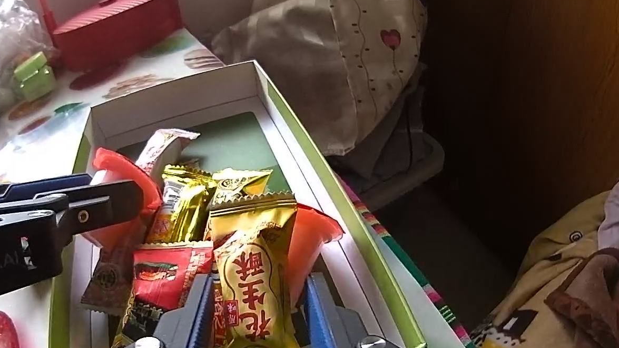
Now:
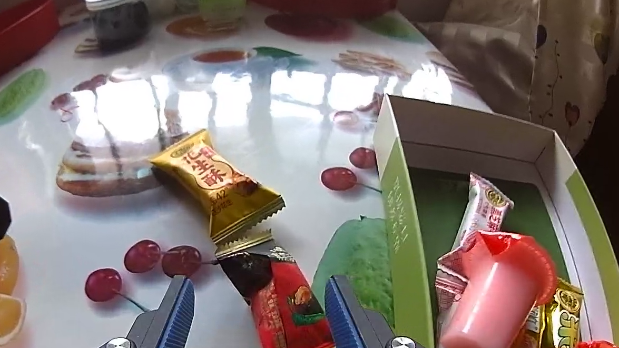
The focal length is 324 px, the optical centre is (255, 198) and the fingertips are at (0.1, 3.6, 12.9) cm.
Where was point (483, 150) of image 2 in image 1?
[201, 106]
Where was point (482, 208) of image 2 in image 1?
[148, 149]
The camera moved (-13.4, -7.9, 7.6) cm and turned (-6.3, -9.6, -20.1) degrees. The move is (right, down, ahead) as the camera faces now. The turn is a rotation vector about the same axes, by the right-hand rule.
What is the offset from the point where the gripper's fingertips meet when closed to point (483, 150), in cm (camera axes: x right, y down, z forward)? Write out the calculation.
Same point in image 1: (201, 106)
Lens distortion: too large to triangulate
Depth by eye ≈ 18.5 cm
Right of the camera ≈ 16.1 cm
Down from the camera ≈ -3.4 cm
Offset = (right, down, depth) - fingertips = (16.1, -3.4, 18.5) - (0.1, 3.6, 12.9) = (16.0, -7.0, 5.6) cm
Between the fingers? no
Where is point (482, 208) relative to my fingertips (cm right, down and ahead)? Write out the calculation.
Same point in image 1: (148, 149)
Lens distortion: too large to triangulate
Depth by eye ≈ 13.9 cm
Right of the camera ≈ 11.9 cm
Down from the camera ≈ 0.5 cm
Offset = (right, down, depth) - fingertips = (11.9, 0.5, 13.9) - (0.1, 3.6, 12.9) = (11.8, -3.1, 1.0) cm
Between the fingers? no
